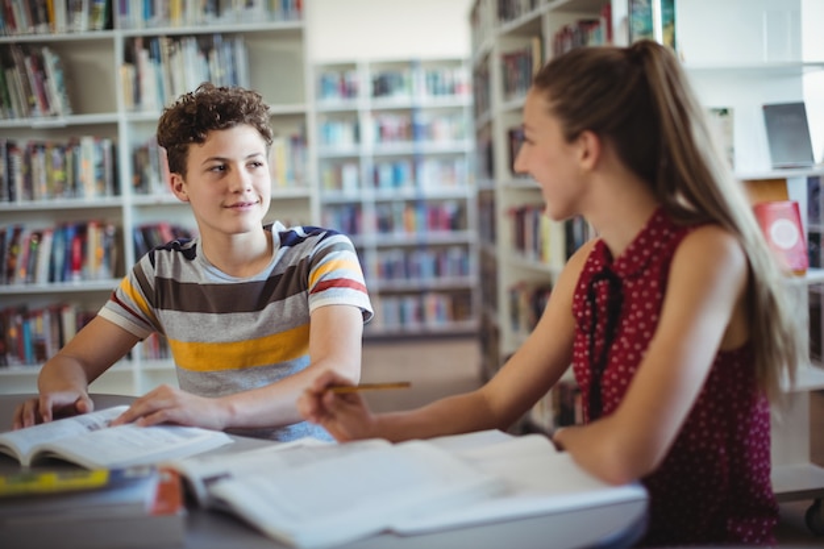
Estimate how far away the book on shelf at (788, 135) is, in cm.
254.9
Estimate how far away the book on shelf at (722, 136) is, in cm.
255.7
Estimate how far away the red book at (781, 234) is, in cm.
245.7
